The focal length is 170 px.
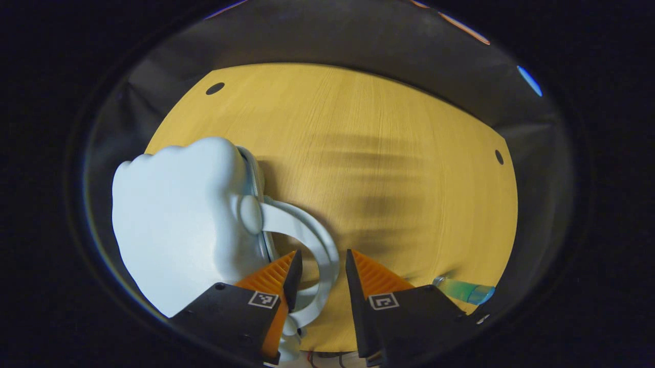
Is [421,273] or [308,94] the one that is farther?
[308,94]

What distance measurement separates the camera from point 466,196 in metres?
0.210

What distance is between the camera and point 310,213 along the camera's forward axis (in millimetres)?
186

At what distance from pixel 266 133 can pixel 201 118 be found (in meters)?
0.165

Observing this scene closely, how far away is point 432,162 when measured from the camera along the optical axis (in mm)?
221

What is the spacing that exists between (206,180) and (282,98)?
221 millimetres

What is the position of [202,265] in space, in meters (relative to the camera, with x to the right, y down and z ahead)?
(-0.087, 0.063, 0.076)

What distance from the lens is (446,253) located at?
18.2cm

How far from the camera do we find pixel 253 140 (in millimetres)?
209

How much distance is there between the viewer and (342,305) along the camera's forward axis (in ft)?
0.511

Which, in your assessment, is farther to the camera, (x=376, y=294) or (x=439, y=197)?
(x=439, y=197)

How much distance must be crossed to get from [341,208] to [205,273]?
160 millimetres

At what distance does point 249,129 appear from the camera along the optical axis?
21.4cm

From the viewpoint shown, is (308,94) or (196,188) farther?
(308,94)

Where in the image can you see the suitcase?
(179, 225)

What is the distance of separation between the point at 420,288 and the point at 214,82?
21.07 inches

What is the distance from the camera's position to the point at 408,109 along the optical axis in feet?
0.827

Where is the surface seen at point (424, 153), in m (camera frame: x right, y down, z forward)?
(0.155, -0.060, 0.224)
